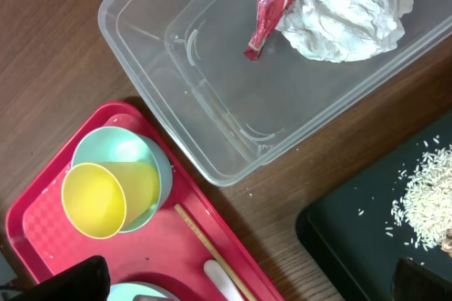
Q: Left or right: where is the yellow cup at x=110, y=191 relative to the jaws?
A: Left.
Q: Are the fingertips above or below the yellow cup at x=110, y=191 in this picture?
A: Below.
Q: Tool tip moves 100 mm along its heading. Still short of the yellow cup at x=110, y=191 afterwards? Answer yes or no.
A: Yes.
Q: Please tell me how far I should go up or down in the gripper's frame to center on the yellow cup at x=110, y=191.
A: 84 mm down.
